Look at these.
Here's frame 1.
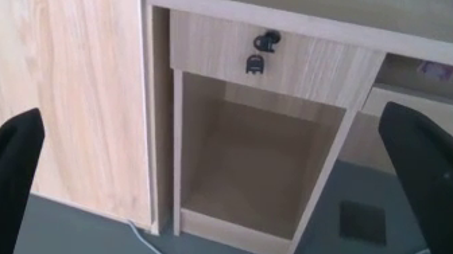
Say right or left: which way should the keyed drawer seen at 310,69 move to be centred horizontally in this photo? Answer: left
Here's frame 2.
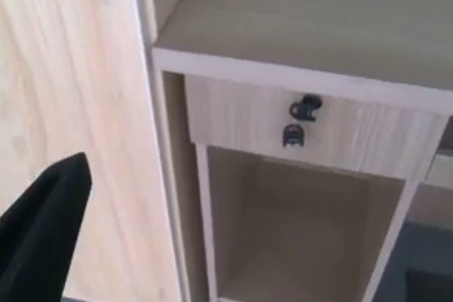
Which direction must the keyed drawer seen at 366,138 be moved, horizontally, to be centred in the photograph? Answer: left
